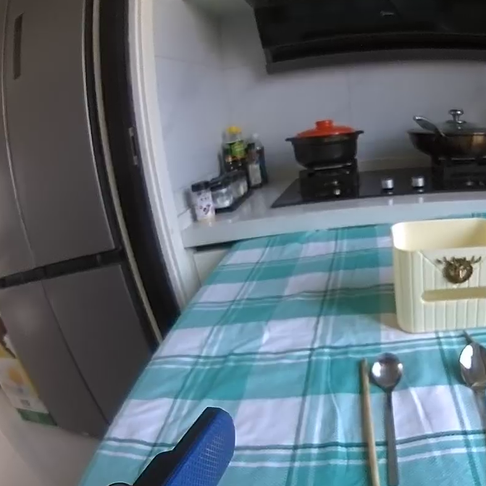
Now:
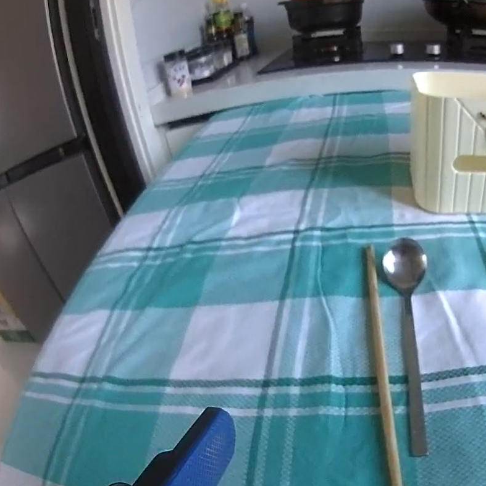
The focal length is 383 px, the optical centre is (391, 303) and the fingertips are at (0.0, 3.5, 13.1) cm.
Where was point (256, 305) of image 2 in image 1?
[285, 400]
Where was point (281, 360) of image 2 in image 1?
[304, 434]
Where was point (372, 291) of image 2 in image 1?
[365, 389]
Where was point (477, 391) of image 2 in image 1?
[432, 448]
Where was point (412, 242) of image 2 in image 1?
[392, 356]
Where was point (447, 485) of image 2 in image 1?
out of view
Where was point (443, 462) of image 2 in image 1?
out of view
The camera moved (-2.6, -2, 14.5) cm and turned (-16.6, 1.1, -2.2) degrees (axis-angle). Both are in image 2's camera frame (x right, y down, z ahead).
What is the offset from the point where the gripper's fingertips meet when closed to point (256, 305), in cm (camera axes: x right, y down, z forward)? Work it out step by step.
Same point in image 1: (285, 400)
Lens distortion: too large to triangulate
Depth ≈ 29.6 cm
Right of the camera ≈ -10.9 cm
Down from the camera ≈ 0.2 cm
From the fingertips = (right, down, depth) - fingertips = (-10.9, 0.2, 29.6) - (0.0, 3.5, 13.1) = (-10.9, -3.3, 16.5) cm
Between the fingers? no
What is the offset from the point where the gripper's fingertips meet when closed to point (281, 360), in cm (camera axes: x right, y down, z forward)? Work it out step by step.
Same point in image 1: (304, 434)
Lens distortion: too large to triangulate
Depth ≈ 25.8 cm
Right of the camera ≈ -7.7 cm
Down from the camera ≈ 4.0 cm
From the fingertips = (right, down, depth) - fingertips = (-7.7, 4.0, 25.8) - (0.0, 3.5, 13.1) = (-7.7, 0.5, 12.7) cm
Between the fingers? no
